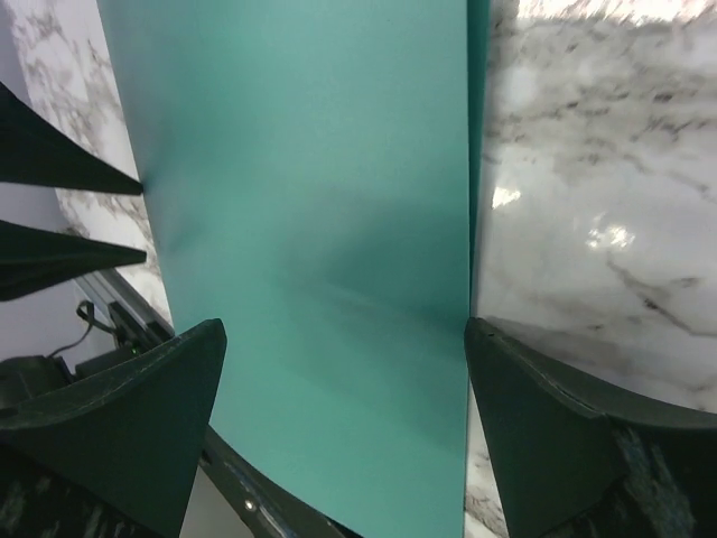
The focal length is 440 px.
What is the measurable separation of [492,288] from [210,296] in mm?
193

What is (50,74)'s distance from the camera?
413 millimetres

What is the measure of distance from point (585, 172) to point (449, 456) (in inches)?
4.83

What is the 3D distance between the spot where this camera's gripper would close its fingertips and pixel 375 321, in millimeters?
35

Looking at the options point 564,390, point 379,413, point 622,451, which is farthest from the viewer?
point 379,413

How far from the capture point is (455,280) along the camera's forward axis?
0.489ft

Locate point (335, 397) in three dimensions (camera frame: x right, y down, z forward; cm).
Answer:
(-1.3, 6.3, 22.0)

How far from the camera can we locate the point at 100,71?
0.323 m

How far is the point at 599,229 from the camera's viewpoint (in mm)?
113

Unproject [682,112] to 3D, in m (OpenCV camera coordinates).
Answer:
(0.069, -0.034, 0.094)

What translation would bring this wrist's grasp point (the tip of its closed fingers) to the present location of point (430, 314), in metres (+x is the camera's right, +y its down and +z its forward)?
(0.031, -0.004, 0.012)

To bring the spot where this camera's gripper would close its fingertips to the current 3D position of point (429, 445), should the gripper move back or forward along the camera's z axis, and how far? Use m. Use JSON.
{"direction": "forward", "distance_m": 0.035}

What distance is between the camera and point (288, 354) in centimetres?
23.6

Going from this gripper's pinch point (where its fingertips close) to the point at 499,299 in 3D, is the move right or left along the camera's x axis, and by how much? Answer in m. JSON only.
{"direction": "right", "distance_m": 0.050}

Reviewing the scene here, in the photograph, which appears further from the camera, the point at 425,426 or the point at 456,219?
the point at 425,426

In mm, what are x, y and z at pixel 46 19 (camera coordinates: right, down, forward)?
(-270, -216, 373)

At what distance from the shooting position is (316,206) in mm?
184

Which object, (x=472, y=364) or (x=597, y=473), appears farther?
(x=472, y=364)

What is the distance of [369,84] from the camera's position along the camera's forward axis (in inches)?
5.79

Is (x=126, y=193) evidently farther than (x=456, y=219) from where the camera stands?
Yes

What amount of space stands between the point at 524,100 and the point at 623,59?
0.024m

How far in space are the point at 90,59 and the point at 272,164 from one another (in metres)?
0.244

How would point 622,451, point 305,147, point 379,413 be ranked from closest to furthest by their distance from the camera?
point 622,451 → point 305,147 → point 379,413

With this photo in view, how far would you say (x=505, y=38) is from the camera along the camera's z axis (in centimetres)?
11.5

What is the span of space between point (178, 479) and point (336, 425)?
4.92 inches

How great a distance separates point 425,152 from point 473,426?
0.336ft

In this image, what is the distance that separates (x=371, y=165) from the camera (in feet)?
0.516
